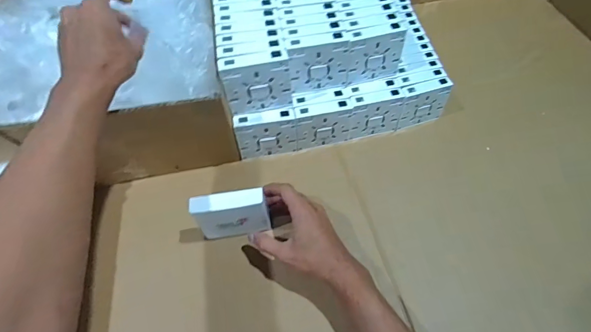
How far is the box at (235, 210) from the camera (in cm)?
46.2
